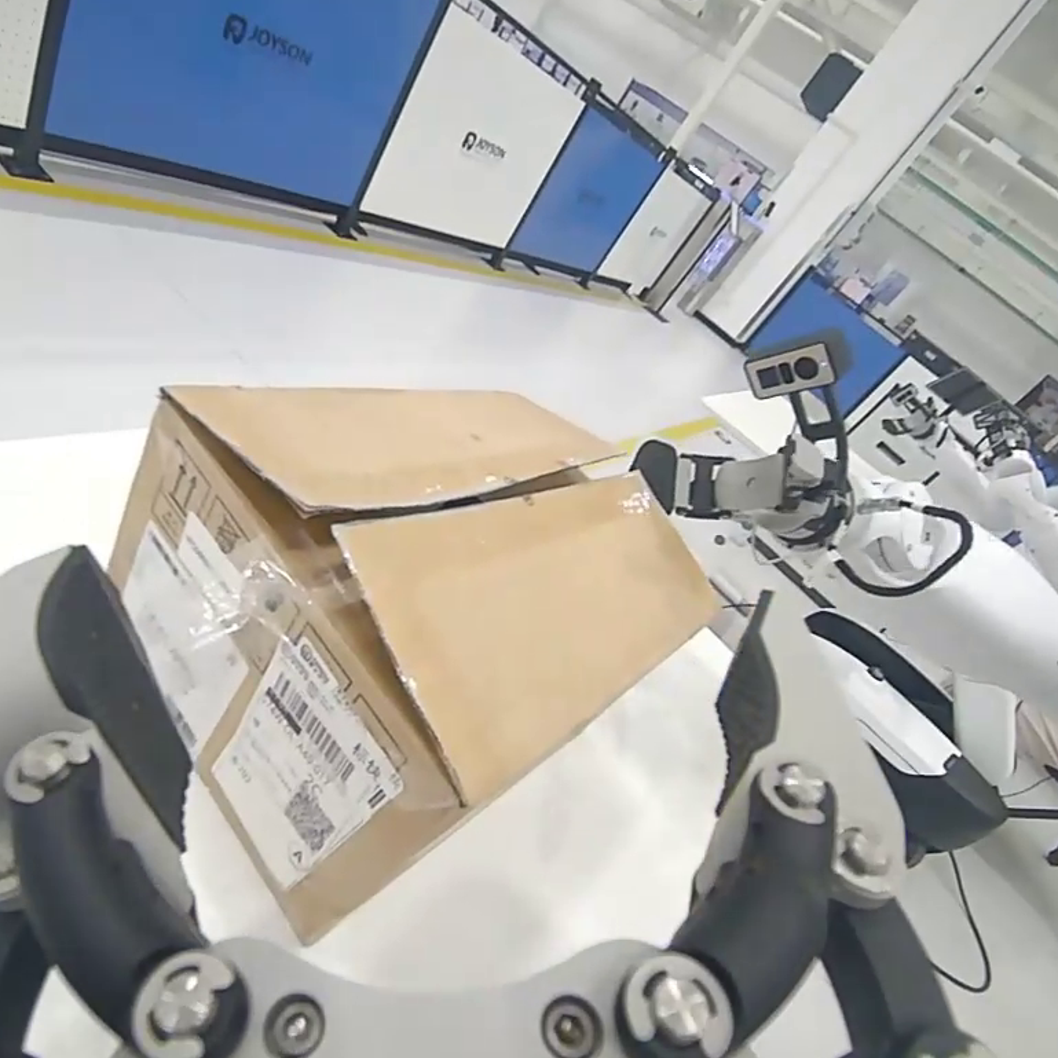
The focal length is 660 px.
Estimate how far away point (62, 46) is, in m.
1.920
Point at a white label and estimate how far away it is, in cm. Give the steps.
Location: (304, 775)
Edges: (251, 700), (345, 838)
Size in pixels = √((345 − 251)² + (838 − 700)²) = 167 px
True size ≈ 7.5 cm
Depth = focal length × true size / size in pixels = 660 × 7.5 / 167 = 29.6 cm
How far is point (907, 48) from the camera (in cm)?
452.8
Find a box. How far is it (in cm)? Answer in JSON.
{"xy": [379, 597], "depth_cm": 25.1}
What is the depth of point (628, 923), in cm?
44.3
